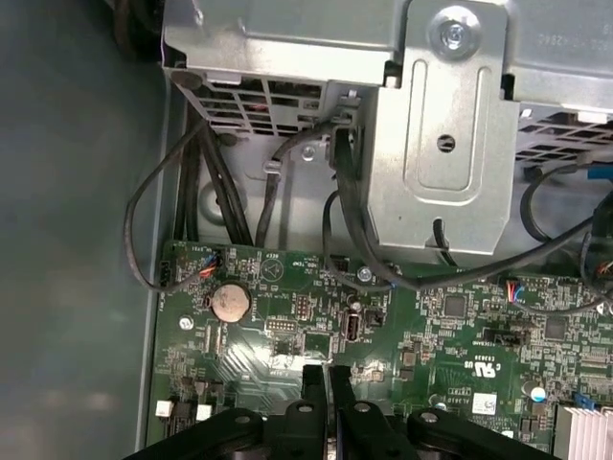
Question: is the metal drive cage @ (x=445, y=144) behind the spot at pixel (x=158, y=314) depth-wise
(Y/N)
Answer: N.

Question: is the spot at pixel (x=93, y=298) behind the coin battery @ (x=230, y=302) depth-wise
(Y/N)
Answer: N.

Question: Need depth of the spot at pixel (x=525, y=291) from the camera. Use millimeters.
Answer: 210 mm.

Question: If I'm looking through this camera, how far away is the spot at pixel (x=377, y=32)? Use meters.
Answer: 0.126 m.

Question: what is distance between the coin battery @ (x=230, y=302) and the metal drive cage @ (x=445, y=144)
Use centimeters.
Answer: 13.2 cm.

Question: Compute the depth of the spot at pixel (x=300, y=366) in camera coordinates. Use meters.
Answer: 0.207 m.

